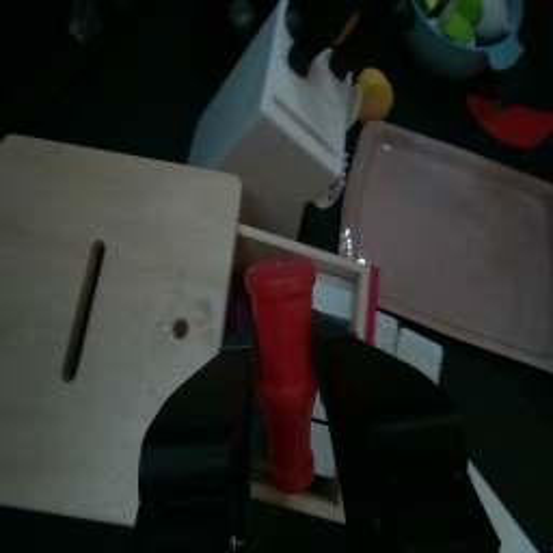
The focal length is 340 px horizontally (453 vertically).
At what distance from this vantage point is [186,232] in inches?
7.87

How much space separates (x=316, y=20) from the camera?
198mm

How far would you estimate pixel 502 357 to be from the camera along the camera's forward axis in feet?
0.979

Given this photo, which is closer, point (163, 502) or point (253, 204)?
point (163, 502)

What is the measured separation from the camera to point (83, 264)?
18.7 centimetres

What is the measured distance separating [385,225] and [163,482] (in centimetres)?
29.4

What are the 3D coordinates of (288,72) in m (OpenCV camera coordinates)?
(0.007, -0.098, 0.214)

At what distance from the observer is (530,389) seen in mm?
293

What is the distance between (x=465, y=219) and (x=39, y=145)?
35.2 centimetres

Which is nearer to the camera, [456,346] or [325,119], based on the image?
[325,119]

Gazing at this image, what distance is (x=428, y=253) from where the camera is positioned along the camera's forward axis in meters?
0.319

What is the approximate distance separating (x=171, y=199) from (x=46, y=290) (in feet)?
0.251

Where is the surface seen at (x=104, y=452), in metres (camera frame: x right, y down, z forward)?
(-0.085, 0.064, 0.165)

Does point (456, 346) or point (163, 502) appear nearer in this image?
point (163, 502)

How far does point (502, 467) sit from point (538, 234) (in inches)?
6.92

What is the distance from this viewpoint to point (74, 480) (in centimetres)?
16.0

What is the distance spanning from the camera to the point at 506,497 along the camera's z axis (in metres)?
0.270
